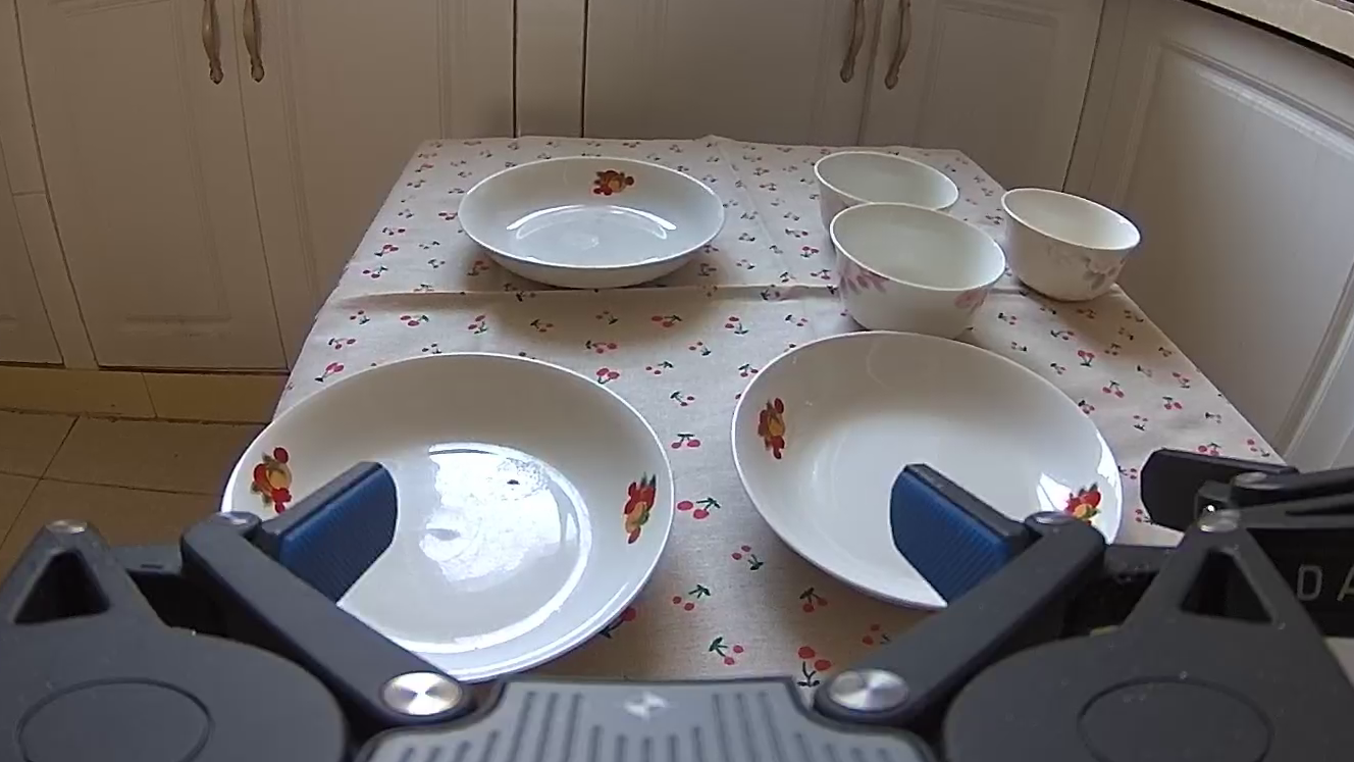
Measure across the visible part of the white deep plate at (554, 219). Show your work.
Real size ≈ 17.7 cm
Edge pixels: (461, 222), (723, 222)
Size in the image = 723 - 461 = 262 px
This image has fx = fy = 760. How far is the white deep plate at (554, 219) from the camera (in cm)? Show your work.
Depth = focal length * real size / size in the image = 760 * 17.7 / 262 = 51.3 cm
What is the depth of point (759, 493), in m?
0.29
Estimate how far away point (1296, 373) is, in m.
0.61
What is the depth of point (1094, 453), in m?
0.30
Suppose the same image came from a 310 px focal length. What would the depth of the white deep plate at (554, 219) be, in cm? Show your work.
Depth = focal length * real size / size in the image = 310 * 17.7 / 262 = 20.9 cm
